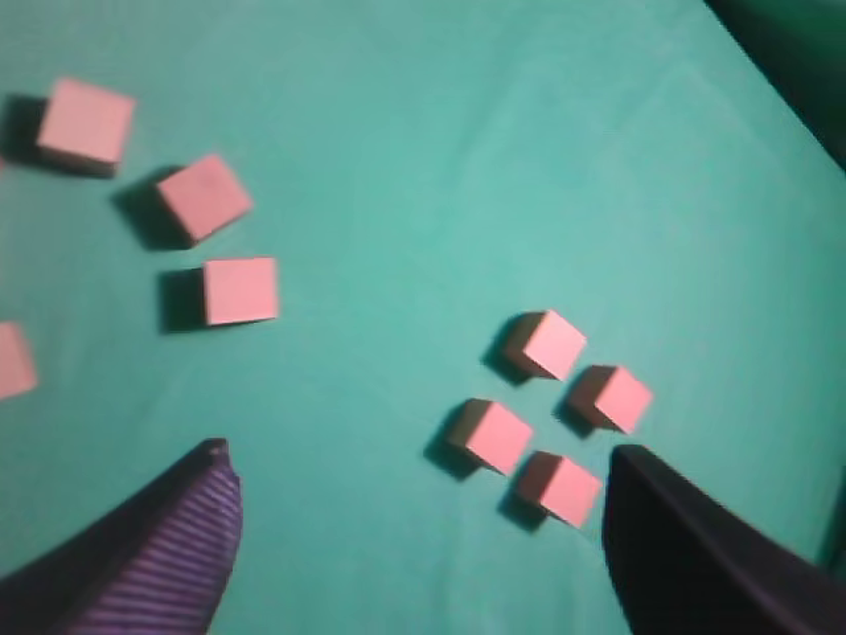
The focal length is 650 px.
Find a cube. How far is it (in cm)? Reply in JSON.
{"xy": [9, 360], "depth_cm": 28.8}
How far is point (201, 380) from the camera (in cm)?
32.6
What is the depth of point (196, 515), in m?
0.10
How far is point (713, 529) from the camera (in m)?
0.09
